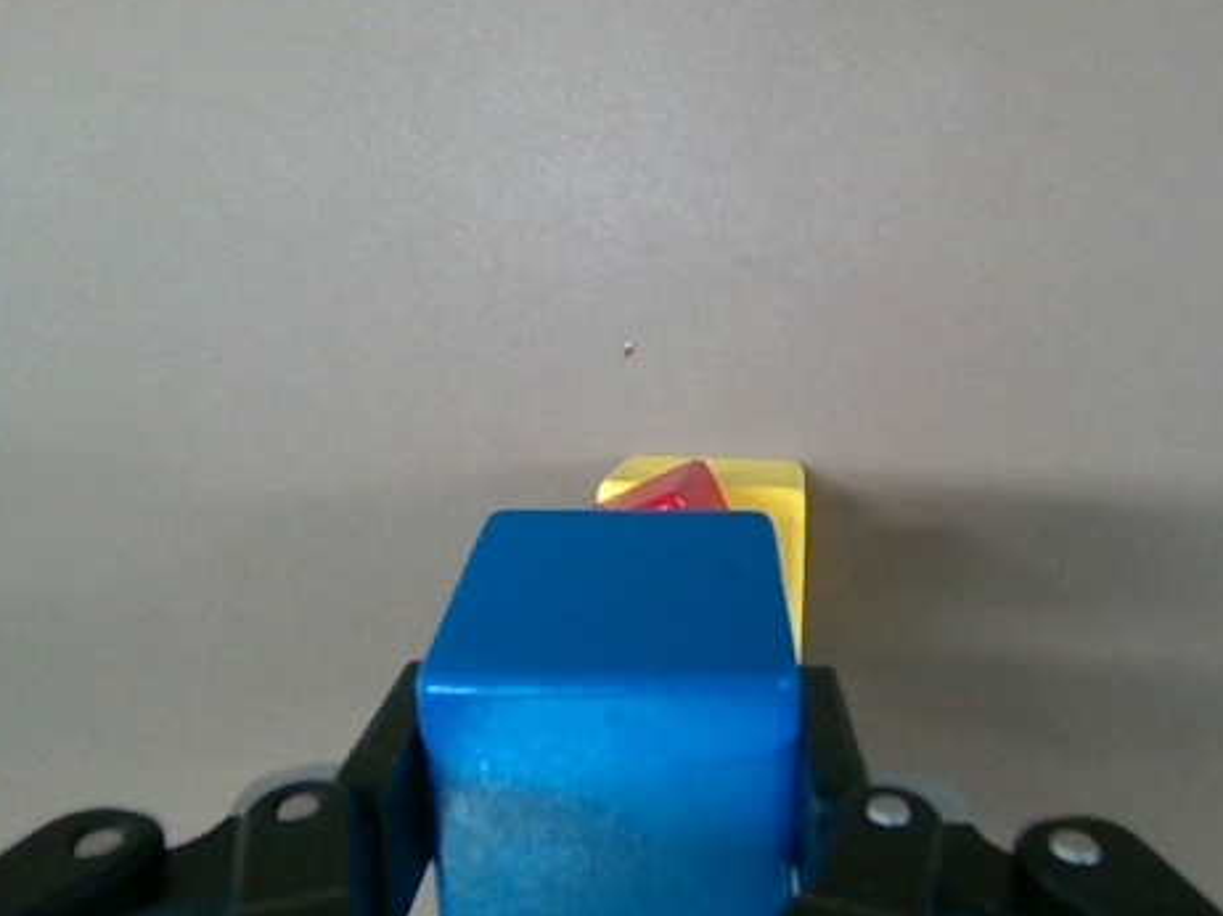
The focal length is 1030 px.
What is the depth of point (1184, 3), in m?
0.27
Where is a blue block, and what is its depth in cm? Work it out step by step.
Location: (610, 652)
Endpoints: (424, 743), (798, 743)
Apparent span = 798 - 424 = 374 px
Real span ~ 5.0 cm
Depth = focal length * real span / apparent span = 1030 * 5.0 / 374 = 13.8 cm
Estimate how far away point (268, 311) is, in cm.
29.7
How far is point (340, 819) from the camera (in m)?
0.11
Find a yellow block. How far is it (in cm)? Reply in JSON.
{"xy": [771, 483], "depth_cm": 25.7}
